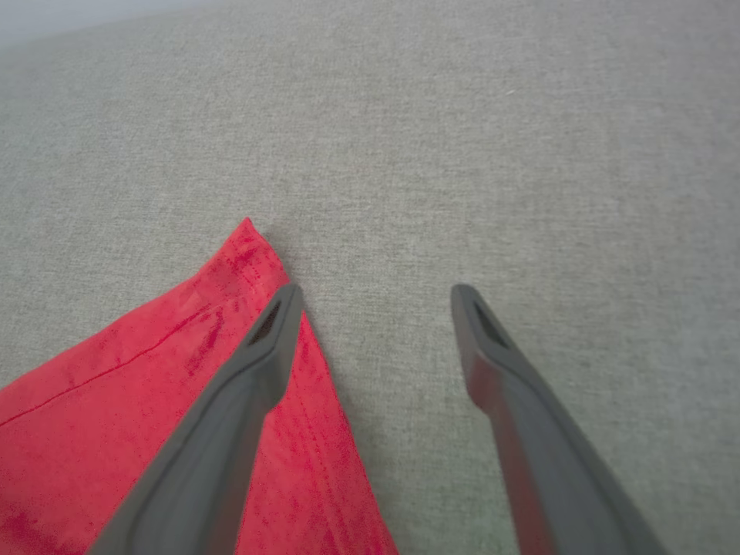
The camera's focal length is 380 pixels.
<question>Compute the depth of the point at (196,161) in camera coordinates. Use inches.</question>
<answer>8.2 inches.</answer>
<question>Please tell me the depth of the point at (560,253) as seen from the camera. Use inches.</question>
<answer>6.0 inches.</answer>
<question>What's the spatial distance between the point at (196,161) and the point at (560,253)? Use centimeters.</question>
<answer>19.0 centimeters.</answer>
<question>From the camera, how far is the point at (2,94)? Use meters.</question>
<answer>0.289 meters.</answer>
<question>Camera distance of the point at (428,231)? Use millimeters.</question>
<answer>165 millimeters.</answer>
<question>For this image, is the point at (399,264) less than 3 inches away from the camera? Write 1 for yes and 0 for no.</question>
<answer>0</answer>
